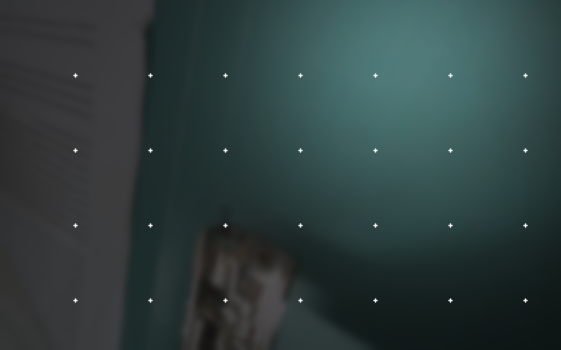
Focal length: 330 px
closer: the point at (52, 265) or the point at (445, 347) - the point at (445, 347)
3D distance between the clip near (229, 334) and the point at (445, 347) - 6.8 centimetres
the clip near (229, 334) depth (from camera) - 12.7 centimetres
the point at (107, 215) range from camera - 15.0 centimetres
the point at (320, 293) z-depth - 11.3 centimetres
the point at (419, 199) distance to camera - 10.0 centimetres
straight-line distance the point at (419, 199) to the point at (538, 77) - 3.3 centimetres
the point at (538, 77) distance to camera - 9.0 centimetres
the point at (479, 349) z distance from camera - 10.0 centimetres
